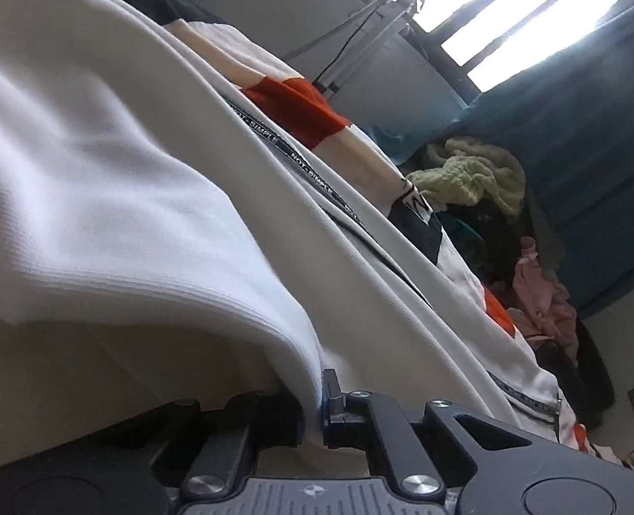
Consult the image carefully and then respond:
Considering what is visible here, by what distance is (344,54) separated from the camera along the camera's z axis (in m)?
1.25

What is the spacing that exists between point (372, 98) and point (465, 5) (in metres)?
0.67

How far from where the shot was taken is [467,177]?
118.3cm

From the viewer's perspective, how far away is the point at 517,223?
4.166ft

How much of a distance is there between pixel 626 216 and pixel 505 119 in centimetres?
81.7

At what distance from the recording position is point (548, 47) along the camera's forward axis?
123.3cm

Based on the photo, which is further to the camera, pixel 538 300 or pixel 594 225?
pixel 594 225

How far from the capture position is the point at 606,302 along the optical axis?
5.007 ft

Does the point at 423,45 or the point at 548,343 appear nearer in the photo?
the point at 548,343

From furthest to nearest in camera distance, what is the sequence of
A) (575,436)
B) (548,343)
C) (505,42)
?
(505,42)
(548,343)
(575,436)

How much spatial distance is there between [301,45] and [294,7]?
0.18 metres

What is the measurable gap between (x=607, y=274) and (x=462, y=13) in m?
1.46

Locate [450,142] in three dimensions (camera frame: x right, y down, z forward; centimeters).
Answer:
(51.6, -45.5, 131.4)

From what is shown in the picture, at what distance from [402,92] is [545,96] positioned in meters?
0.62

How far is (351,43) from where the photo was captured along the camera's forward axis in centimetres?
124.6

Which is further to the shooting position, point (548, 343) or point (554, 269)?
point (554, 269)

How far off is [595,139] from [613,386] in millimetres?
1139

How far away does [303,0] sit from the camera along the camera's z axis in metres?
1.26

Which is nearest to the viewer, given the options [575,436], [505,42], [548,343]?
[575,436]

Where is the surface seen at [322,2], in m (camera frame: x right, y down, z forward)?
(0.023, -1.066, 1.258)

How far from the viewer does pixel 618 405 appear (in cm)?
113.7

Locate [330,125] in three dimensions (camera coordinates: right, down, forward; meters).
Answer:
(0.015, -0.144, 0.382)

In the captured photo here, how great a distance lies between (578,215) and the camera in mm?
1404
